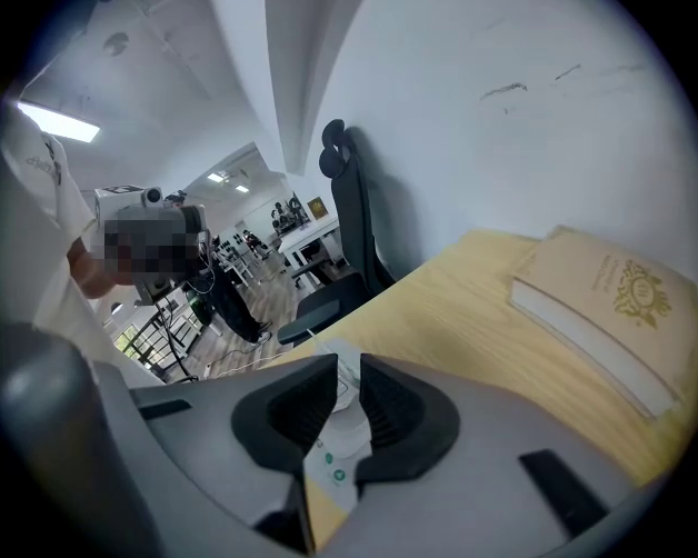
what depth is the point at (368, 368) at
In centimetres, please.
9.1 centimetres
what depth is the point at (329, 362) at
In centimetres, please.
9.4 centimetres
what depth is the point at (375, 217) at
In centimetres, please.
81.8 centimetres
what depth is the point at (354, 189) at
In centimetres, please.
50.0 centimetres
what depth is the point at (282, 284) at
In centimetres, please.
325.7 centimetres
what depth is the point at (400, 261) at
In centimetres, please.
84.9 centimetres
